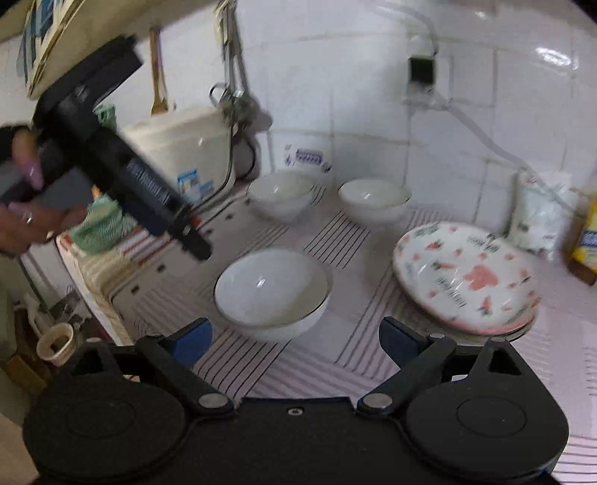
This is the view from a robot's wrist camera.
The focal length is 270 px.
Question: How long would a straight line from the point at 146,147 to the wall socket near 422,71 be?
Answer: Roughly 45.5 centimetres in a straight line.

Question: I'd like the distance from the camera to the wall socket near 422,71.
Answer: Maybe 28.9 centimetres.

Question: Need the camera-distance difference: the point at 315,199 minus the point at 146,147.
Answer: by 12.7 centimetres

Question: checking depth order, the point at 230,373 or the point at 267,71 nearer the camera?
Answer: The point at 230,373 is nearer.

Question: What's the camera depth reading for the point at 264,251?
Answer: I'd say 31.3 centimetres.

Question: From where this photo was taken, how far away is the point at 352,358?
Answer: Looks like 25.8 centimetres.

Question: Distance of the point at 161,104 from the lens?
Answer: Its depth is about 64.5 centimetres.

